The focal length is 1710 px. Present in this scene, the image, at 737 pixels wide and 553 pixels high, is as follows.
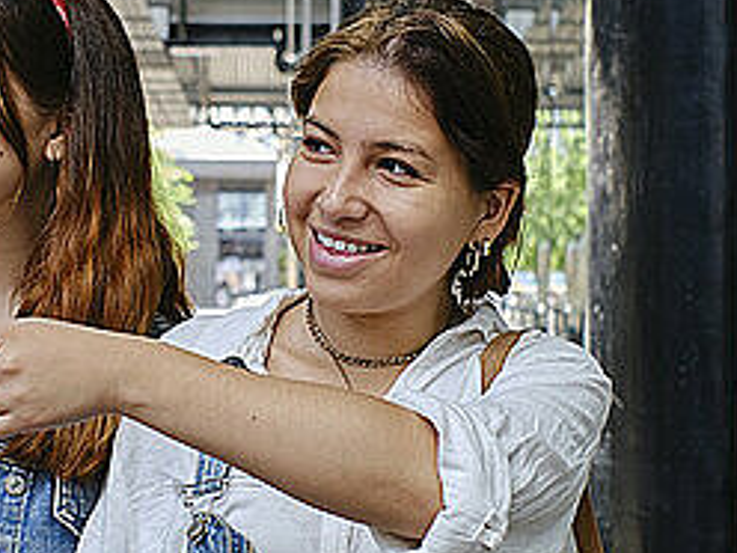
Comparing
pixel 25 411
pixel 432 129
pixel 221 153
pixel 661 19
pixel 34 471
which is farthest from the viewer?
pixel 221 153

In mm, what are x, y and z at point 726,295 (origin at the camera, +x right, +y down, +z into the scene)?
(909, 50, 4451)

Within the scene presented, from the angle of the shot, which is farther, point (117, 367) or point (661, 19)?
point (661, 19)

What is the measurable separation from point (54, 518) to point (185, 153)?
144 feet

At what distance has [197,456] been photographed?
1.70m

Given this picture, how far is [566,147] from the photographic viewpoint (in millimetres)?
6498

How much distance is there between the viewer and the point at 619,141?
15.1 feet

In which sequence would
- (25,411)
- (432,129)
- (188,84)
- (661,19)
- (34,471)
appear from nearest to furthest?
1. (25,411)
2. (432,129)
3. (34,471)
4. (661,19)
5. (188,84)

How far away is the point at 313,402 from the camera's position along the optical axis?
1.45 meters

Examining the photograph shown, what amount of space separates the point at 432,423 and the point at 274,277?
1658 inches

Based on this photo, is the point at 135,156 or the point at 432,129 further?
the point at 135,156

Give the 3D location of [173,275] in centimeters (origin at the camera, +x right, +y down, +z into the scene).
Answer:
(-25, 0, 220)

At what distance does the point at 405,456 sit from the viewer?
4.80 feet

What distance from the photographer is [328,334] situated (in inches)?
70.5

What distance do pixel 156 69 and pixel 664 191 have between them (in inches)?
709

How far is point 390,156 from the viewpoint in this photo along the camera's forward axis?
5.44ft

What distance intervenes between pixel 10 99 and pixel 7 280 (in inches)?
10.2

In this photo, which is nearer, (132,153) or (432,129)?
(432,129)

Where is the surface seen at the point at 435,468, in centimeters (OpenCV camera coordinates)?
(6, 16, 148)

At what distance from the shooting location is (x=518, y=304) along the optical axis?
24.8ft

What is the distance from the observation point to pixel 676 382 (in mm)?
4469

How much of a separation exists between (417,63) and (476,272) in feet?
0.92

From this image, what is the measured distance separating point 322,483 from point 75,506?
2.14ft
